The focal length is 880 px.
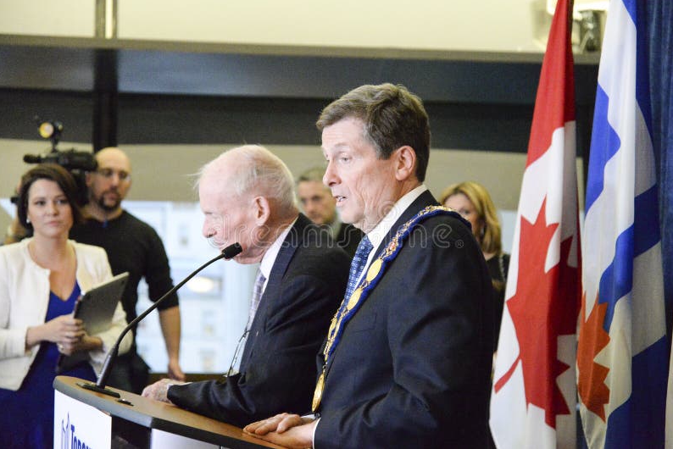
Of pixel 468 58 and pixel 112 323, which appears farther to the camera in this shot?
pixel 468 58

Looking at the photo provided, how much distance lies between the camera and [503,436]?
2564 mm

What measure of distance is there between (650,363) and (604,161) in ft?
1.73

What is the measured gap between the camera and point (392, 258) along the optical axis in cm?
173

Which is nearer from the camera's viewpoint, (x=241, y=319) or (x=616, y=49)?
(x=616, y=49)

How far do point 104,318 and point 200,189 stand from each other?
1.26 meters

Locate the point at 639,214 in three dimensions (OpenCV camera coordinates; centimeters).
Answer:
(76, -2, 221)

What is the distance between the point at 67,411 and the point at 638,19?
1.73 metres

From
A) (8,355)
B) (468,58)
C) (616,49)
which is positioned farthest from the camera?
(468,58)

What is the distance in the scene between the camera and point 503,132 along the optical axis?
524 centimetres

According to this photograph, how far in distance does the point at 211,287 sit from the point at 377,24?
1.72 meters

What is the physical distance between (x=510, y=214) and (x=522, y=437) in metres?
2.85

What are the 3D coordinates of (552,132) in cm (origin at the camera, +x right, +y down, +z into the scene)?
(64, -27, 260)

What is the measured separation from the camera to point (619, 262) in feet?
7.17

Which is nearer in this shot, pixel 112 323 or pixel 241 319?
pixel 112 323

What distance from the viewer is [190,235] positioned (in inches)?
197

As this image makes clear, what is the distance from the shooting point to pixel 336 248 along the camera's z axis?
7.56ft

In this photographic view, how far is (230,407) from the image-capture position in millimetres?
2012

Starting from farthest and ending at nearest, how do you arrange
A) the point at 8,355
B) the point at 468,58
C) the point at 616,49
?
the point at 468,58 → the point at 8,355 → the point at 616,49

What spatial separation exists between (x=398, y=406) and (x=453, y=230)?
36 cm

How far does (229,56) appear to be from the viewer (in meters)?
4.40

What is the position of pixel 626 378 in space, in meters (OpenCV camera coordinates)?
(0.71, 0.37, 2.14)

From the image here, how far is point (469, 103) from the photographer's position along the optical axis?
5.25 meters
